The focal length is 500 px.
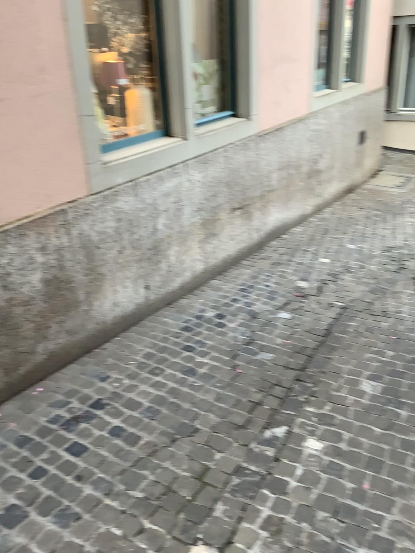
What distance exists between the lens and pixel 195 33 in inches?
162

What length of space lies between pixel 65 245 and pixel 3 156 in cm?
59

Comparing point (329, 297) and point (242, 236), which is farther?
point (242, 236)

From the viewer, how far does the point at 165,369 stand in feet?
9.85

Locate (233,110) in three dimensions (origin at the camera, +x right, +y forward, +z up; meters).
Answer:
(0.23, 4.49, 1.51)

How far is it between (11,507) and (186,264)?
2196mm

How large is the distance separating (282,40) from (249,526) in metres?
4.14

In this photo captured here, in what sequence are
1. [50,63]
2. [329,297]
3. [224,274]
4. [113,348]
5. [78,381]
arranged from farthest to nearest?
[224,274]
[329,297]
[113,348]
[78,381]
[50,63]

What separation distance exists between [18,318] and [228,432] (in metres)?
1.22

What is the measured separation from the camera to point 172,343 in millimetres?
3302

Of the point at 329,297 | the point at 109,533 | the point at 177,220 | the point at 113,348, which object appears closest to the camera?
the point at 109,533

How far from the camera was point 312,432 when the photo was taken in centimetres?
247

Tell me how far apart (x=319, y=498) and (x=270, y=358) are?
1.16 meters

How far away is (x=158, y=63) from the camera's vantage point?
11.7ft

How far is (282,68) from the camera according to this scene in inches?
185

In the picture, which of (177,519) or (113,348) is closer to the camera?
(177,519)

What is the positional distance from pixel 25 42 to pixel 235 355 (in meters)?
2.10

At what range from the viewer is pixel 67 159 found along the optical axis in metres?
2.69

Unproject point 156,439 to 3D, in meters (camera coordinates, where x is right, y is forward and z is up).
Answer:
(-0.25, 2.41, -0.78)

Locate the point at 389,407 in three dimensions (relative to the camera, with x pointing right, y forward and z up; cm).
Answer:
(96, 266, -69)

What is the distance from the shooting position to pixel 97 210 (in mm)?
2947

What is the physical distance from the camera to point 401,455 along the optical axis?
2311mm

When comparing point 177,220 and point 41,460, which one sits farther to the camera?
point 177,220
